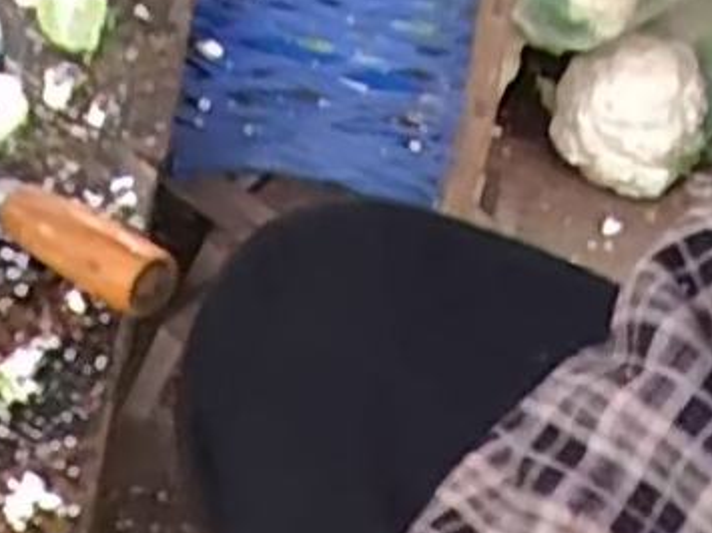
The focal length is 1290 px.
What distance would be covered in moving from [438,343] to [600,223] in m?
0.783

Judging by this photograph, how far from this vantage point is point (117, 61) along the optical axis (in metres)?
0.766

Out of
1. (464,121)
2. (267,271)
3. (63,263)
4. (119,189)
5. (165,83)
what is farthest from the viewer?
(464,121)

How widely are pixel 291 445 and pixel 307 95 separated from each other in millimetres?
519

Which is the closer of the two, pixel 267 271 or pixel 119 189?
pixel 267 271

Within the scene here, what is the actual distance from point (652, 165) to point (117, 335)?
764mm

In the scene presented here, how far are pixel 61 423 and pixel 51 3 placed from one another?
35.8 centimetres

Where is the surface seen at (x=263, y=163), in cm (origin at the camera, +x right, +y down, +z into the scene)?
(-6.0, -6.7, 84.9)

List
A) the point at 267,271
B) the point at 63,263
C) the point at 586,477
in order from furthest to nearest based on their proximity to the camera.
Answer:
the point at 63,263
the point at 267,271
the point at 586,477

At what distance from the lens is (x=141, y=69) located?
0.753 meters

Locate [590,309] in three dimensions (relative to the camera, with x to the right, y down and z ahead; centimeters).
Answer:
(8.4, 1.5, 45.9)

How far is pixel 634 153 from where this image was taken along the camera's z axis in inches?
47.40

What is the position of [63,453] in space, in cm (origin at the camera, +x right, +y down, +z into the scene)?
(-11.9, 7.6, 53.2)

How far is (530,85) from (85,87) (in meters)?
0.724

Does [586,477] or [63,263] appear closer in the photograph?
[586,477]

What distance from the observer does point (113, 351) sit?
566 millimetres

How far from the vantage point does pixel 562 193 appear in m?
1.274

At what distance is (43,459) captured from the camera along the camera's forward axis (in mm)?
530

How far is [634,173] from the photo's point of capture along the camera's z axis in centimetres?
122.6

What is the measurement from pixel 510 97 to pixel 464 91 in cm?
51.0

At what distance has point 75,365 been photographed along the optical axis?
566mm

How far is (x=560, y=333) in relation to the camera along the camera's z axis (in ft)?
1.511

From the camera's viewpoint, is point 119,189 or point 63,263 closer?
point 63,263
